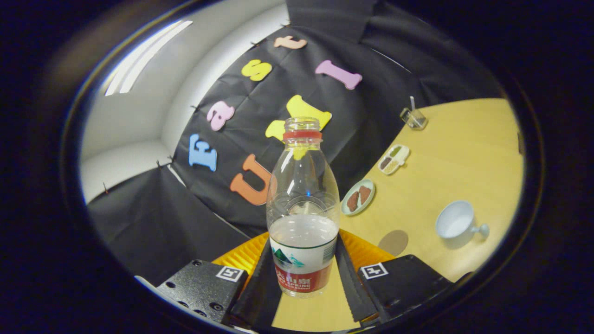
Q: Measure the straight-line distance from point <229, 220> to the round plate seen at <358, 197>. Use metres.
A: 0.836 m
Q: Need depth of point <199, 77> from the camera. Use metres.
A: 1.105 m
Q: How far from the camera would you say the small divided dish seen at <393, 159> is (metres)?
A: 0.576 m
